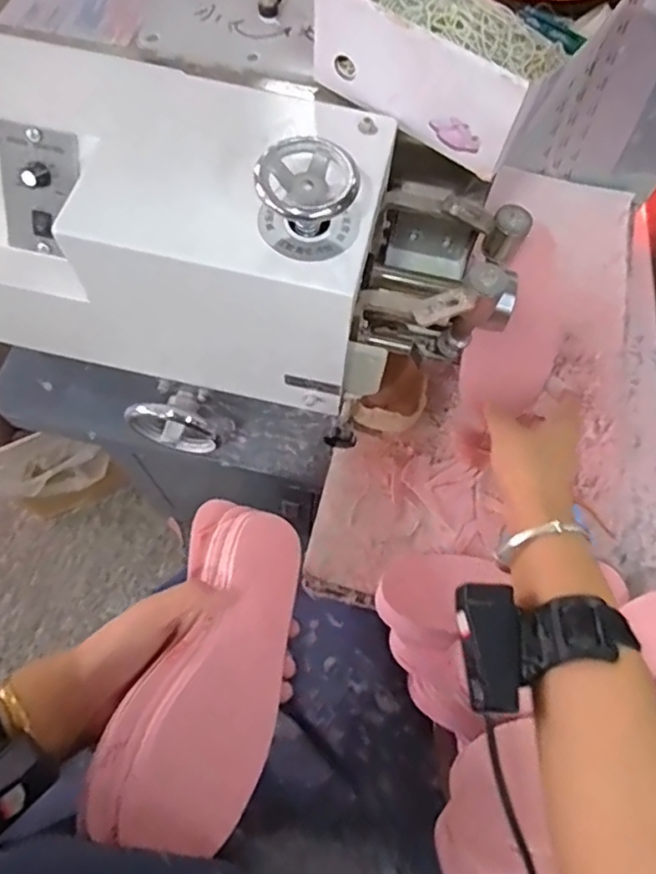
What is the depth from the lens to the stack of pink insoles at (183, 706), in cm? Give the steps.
Edge pixels: (284, 519), (140, 848)
Real span parallel to the image plane ≈ 24.5 cm
Span in the image = √((284 − 140)² + (848 − 519)²) = 359 px
Focal length ≈ 620 px
Distance = focal length × real span / span in the image = 620 × 24.5 / 359 = 42.3 cm
